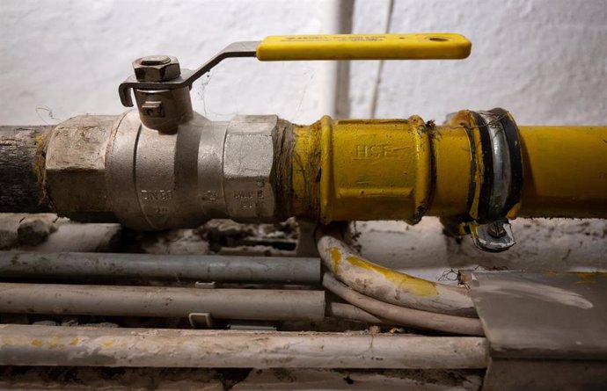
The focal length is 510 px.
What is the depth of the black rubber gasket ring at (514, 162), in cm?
31.6
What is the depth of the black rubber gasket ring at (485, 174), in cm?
32.1
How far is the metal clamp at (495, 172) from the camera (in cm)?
32.1
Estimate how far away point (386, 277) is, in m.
0.314
